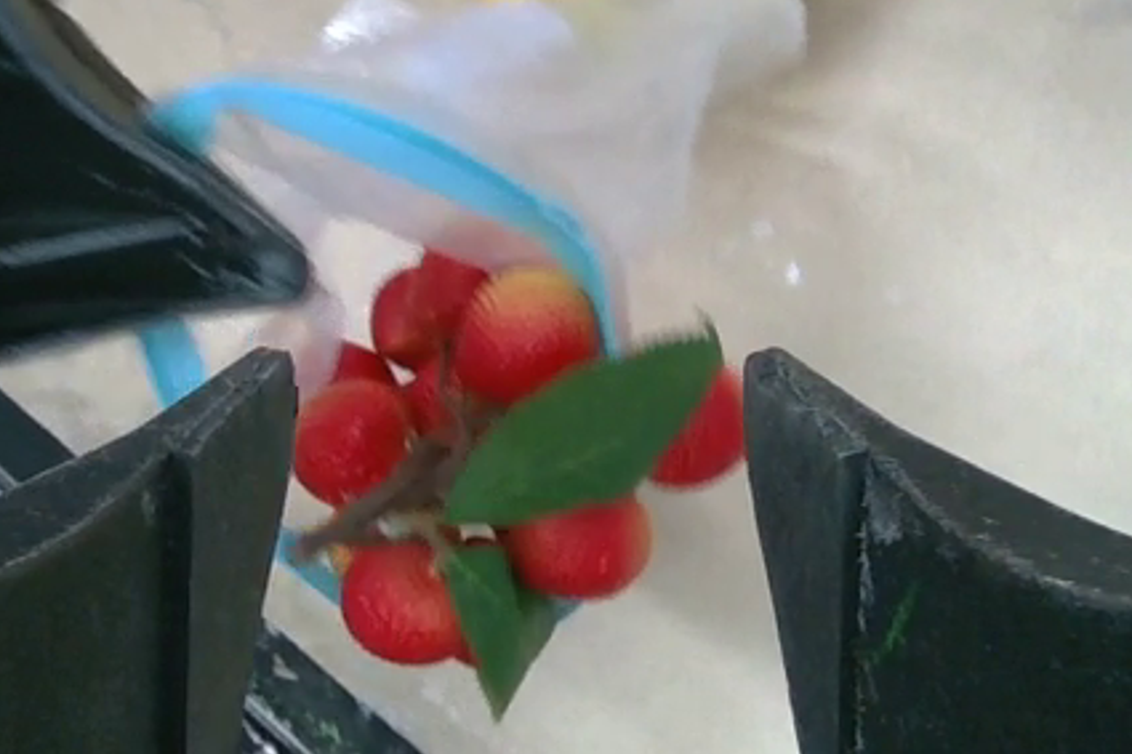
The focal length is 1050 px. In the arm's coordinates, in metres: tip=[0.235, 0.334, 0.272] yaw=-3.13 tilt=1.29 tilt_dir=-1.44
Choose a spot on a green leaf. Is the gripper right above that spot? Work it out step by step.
Green leaf: at (576, 446)
Going straight down, the gripper lands at: (809, 547)
Gap right in the picture ≈ -0.028 m
Gap up in the picture ≈ 0.009 m
Picture right, in the arm's axes = (cos(yaw), sin(yaw)) = (cos(-3.13), sin(-3.13)) = (-1.000, -0.012)
Picture up, in the arm's axes = (-sin(yaw), cos(yaw)) = (0.012, -1.000)
Move = gap right * picture right + gap up * picture up = -0.028 * (-1.000, -0.012) + 0.009 * (0.012, -1.000) = (0.028, -0.009) m
Target = tip + move = (0.235, 0.334) + (0.028, -0.009) = (0.263, 0.325) m
Distance to move = sqrt(0.028^2 + (-0.009)^2) = 0.029 m
Lined up (within 0.02 m)? 0.029 >= 0.02, so no
